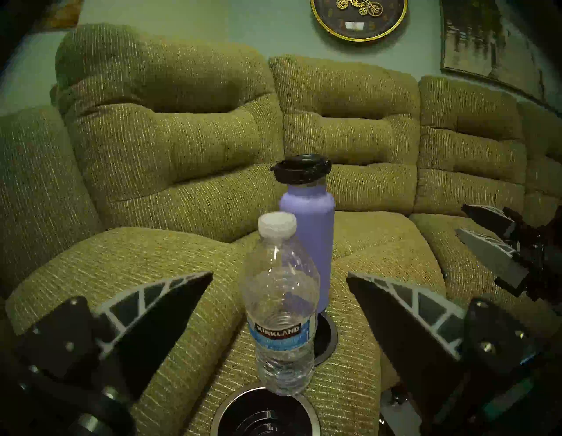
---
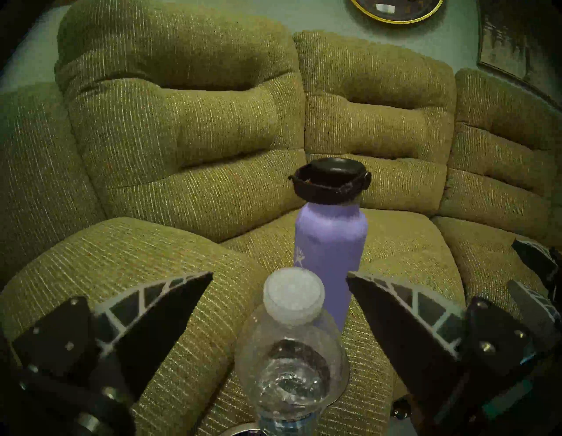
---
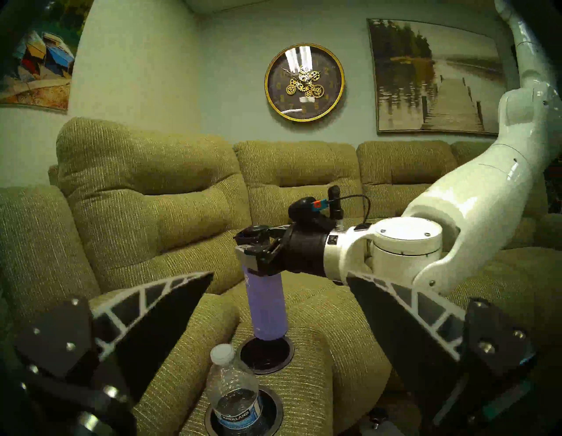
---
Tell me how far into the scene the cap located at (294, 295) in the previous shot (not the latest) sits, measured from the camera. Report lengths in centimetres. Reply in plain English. Around 9.3cm.
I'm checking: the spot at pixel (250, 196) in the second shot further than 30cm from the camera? Yes
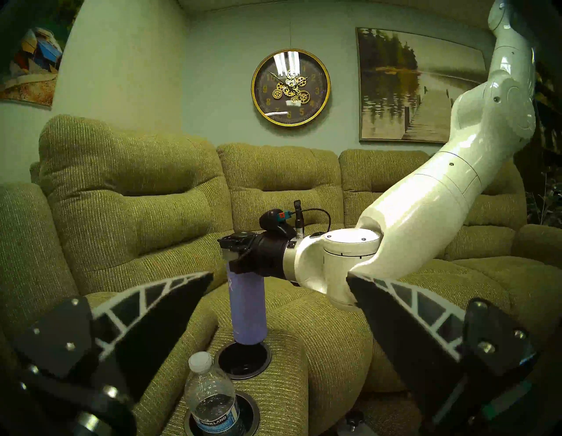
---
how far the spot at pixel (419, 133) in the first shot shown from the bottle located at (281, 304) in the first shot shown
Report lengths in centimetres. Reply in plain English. Somewhere around 114.1cm.
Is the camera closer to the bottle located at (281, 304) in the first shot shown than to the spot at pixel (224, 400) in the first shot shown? Yes
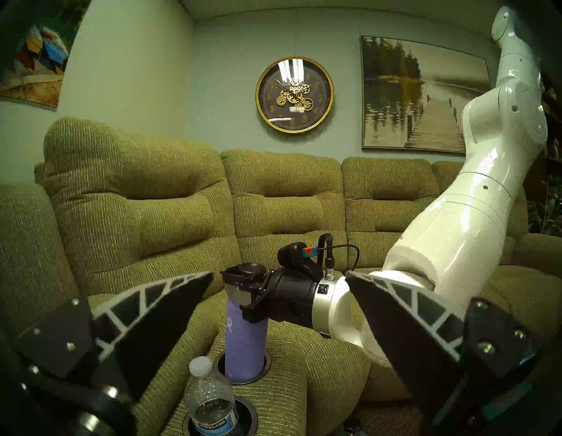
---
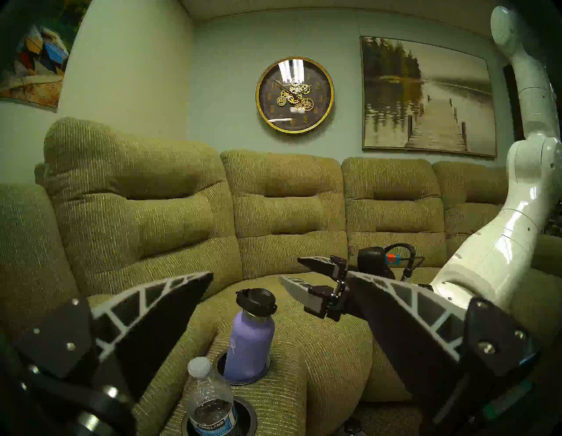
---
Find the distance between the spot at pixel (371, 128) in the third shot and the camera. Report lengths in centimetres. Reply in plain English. I'd estimate 155.5cm.
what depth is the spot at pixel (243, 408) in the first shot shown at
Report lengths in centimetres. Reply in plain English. The spot at pixel (243, 408) in the first shot shown sits about 20.6cm away.
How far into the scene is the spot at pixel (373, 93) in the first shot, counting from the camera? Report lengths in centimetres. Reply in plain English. It's 87.7cm away.
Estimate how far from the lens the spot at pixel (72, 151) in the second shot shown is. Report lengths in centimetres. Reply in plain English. It's 38.7cm away.
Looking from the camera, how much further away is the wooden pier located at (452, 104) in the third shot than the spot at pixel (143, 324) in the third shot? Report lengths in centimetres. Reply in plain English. It's 129.8cm farther away.
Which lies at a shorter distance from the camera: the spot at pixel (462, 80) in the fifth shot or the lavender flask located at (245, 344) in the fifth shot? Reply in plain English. I'd say the lavender flask located at (245, 344) in the fifth shot.
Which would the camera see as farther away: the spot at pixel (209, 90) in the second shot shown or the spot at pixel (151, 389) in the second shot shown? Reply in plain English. The more distant is the spot at pixel (209, 90) in the second shot shown.
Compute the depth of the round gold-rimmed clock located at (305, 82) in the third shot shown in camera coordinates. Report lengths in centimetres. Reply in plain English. It's about 153.4cm away.
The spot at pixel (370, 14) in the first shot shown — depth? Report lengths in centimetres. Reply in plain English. Roughly 104.5cm from the viewpoint.
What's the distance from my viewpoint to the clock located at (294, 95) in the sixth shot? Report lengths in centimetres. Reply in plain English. 159.1cm or so.
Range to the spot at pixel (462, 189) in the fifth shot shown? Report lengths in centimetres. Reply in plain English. Close to 24.4cm.
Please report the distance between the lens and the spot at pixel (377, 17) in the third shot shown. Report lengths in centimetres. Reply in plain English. Around 136.9cm.
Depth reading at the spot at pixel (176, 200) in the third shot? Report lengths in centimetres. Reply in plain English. I'd say 75.2cm.
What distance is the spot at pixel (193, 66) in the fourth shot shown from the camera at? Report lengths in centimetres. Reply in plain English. Its depth is about 166.2cm.
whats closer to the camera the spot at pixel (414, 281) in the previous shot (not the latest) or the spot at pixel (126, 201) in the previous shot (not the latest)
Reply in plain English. The closer one is the spot at pixel (414, 281) in the previous shot (not the latest).
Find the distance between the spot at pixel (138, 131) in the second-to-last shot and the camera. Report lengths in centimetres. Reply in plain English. 123.7cm, roughly.
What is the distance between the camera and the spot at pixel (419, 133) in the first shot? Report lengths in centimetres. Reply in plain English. The camera is 94.8cm from the spot at pixel (419, 133) in the first shot.
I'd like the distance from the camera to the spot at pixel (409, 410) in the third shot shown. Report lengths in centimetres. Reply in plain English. The depth is 59.9cm.
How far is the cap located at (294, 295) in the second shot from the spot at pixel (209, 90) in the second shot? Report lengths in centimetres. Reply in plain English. They're about 64.5cm apart.
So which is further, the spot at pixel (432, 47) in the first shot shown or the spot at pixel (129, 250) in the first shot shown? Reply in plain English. The spot at pixel (432, 47) in the first shot shown lies farther out.
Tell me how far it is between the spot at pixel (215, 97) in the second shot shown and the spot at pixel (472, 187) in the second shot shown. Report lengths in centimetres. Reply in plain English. ~105.3cm
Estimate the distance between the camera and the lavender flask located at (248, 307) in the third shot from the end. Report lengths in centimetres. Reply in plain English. The camera is 41.0cm from the lavender flask located at (248, 307) in the third shot from the end.
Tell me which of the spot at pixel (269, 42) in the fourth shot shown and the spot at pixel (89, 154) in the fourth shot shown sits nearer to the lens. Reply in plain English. The spot at pixel (89, 154) in the fourth shot shown is nearer.
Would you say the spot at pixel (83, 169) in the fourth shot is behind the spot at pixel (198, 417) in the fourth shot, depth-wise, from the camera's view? Yes
